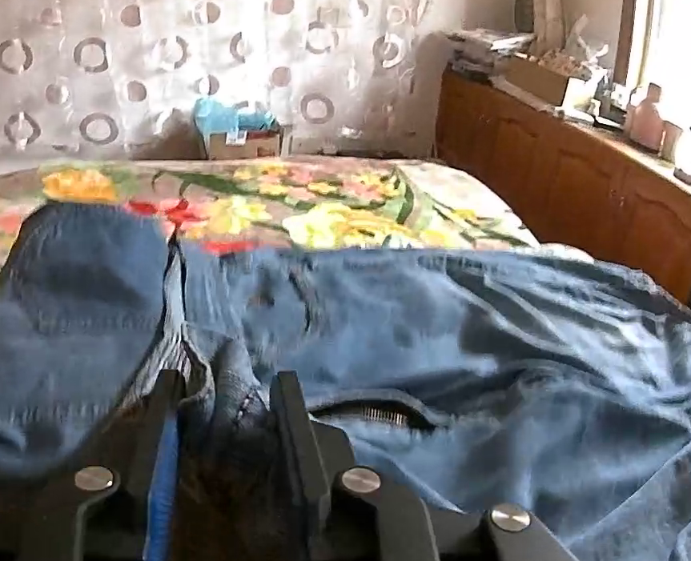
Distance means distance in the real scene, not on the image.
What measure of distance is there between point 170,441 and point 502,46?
223.8 centimetres

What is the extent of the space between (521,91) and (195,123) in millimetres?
1393

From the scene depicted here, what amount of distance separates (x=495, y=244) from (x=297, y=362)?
95.7 cm

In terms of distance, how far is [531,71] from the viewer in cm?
181.7

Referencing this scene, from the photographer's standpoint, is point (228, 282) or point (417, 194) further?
point (417, 194)

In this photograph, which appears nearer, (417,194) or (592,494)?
(592,494)

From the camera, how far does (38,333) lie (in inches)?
11.13

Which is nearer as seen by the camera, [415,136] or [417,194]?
[417,194]

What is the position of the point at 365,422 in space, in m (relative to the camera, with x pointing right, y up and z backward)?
(0.015, -0.092, -0.313)

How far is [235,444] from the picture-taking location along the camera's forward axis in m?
0.112

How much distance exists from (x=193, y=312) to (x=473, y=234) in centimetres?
98.7

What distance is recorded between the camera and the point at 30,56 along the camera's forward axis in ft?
4.973

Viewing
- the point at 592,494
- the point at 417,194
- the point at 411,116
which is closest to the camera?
the point at 592,494

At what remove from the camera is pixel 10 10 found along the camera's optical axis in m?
1.378

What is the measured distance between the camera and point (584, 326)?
47.6 centimetres

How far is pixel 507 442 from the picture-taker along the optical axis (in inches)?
11.37

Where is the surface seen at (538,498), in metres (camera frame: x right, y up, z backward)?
(0.126, -0.131, -0.269)

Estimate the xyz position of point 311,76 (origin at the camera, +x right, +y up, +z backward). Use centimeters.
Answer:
(-11.7, 88.3, -202.2)

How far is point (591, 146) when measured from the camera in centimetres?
155.8

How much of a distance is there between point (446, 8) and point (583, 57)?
682 millimetres

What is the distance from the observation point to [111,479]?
6.8cm

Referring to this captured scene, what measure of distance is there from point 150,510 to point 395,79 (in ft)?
7.554

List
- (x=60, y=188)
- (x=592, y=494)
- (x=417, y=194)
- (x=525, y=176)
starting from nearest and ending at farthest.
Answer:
(x=592, y=494)
(x=60, y=188)
(x=417, y=194)
(x=525, y=176)
